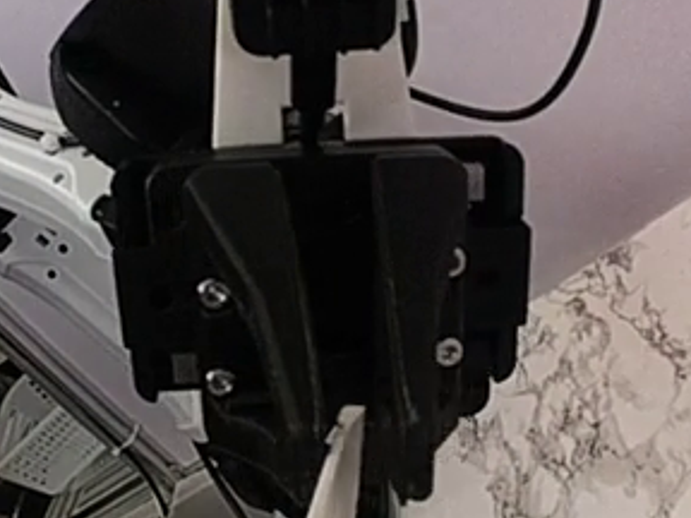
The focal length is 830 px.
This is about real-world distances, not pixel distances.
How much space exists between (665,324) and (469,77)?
0.260 metres

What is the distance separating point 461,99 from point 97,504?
0.668 m

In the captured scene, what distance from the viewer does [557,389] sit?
1.927 ft

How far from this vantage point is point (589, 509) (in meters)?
0.478

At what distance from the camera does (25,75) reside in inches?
26.85

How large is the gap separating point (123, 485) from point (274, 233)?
2.944 feet

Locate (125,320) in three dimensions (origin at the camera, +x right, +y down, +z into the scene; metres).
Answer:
(-0.055, 0.015, 0.203)

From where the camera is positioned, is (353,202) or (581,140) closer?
(353,202)

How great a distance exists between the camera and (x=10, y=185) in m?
0.404

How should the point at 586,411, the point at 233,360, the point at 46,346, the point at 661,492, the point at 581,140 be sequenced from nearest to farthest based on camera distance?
the point at 233,360 → the point at 661,492 → the point at 586,411 → the point at 581,140 → the point at 46,346

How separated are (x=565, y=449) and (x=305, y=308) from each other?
0.436 metres

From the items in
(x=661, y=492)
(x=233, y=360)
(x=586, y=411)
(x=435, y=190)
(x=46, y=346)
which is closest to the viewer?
(x=435, y=190)

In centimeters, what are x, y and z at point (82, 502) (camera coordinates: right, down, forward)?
(-34.2, 32.0, 101.5)

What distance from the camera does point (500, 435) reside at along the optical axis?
1.942 ft

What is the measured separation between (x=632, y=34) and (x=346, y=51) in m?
0.556

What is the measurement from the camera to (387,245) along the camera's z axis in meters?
0.154

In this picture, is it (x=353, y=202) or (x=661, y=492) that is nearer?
(x=353, y=202)

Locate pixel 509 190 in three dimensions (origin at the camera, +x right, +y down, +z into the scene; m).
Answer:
(0.041, -0.017, 0.204)

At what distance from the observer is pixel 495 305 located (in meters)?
0.211

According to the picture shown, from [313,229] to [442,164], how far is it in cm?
3.4

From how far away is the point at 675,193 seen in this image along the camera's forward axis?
2.308ft

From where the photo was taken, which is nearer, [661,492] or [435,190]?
[435,190]

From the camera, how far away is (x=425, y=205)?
0.163 metres
